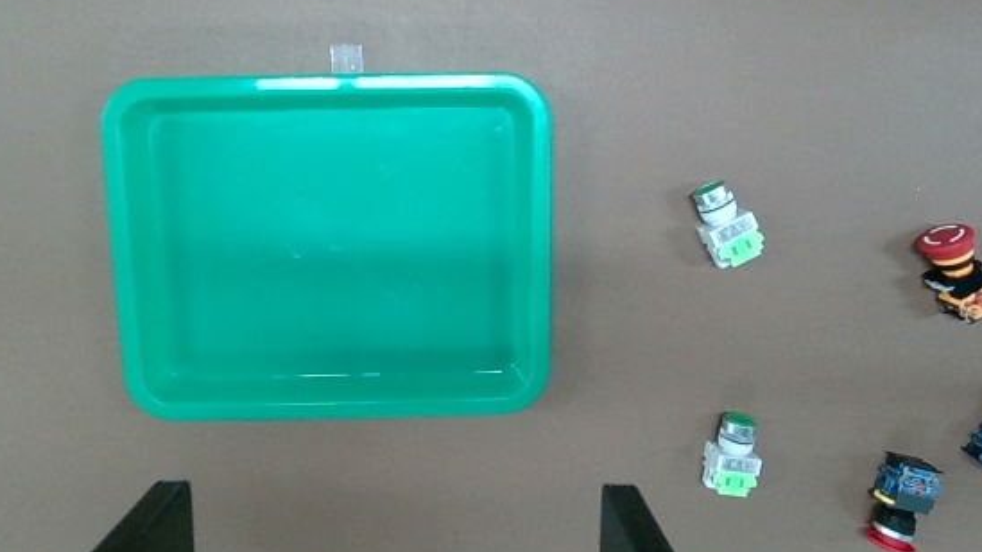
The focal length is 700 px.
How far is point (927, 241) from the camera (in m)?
0.55
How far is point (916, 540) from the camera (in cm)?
61.1
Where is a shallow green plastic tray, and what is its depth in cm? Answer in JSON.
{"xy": [332, 239], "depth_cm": 55.5}
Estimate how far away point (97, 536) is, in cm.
59.1
